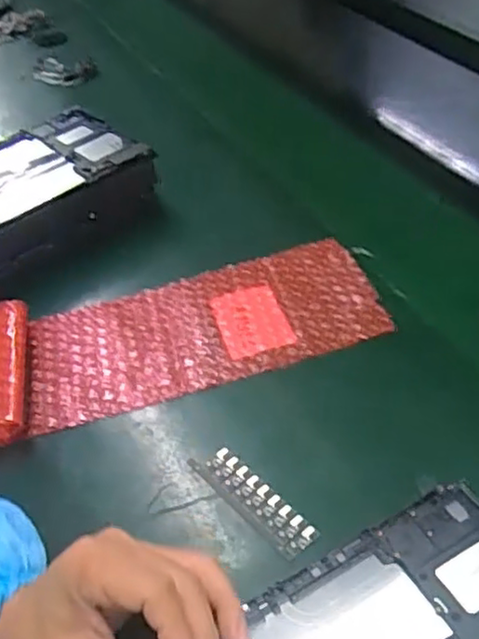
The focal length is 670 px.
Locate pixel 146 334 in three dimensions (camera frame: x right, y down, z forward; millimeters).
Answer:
(-71, 12, 513)

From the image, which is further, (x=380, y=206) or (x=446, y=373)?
(x=380, y=206)

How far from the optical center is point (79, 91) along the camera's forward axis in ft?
2.853

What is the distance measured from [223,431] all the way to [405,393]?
121 mm

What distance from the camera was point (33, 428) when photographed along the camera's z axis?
458mm

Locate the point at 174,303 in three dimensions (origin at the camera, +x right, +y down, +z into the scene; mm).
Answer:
(-51, -11, 531)

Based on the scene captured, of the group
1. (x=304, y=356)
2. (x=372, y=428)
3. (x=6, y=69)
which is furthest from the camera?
(x=6, y=69)

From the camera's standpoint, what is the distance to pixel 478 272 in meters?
0.553

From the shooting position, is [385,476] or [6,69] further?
[6,69]

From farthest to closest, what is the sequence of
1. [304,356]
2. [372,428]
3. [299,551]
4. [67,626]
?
[304,356] > [372,428] > [299,551] > [67,626]

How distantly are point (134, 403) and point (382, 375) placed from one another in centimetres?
17.2

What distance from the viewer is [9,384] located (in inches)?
18.52

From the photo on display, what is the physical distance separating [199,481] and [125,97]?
1.873ft

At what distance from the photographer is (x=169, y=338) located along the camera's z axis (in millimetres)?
507

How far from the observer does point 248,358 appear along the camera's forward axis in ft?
1.563

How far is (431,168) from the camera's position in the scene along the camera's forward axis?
661mm

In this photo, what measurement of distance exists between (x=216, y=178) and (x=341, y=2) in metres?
0.519

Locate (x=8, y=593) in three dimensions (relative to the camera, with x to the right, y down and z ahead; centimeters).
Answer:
(-11.3, 13.4, 31.5)

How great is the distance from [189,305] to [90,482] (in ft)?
0.537

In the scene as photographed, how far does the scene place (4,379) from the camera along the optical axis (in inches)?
18.64

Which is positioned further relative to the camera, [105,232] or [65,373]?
[105,232]

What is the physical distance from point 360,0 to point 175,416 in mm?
769

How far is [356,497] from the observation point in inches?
14.91
